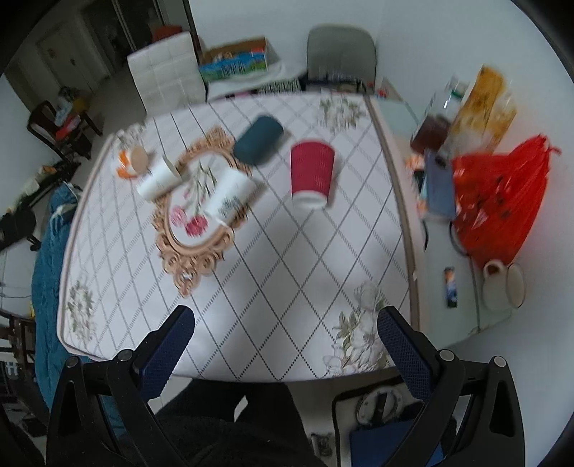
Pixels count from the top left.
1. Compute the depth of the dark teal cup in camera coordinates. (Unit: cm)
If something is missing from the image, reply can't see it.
39.7cm
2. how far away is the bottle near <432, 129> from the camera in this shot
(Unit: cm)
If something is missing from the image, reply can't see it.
37.1cm
